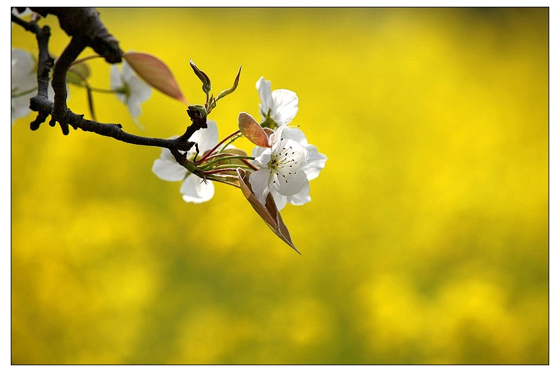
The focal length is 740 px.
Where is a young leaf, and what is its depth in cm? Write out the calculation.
Location: (265, 210)
Edge pixels: (237, 169), (299, 253)
Apparent size = sqrt((299 - 237)^2 + (253 - 169)^2) = 104 px
Physical size ≈ 4.4 cm
Depth = focal length * physical size / apparent size = 740 * 4.4 / 104 = 31.3 cm
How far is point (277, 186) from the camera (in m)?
0.329
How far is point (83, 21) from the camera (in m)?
0.310
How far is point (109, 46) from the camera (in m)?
0.309
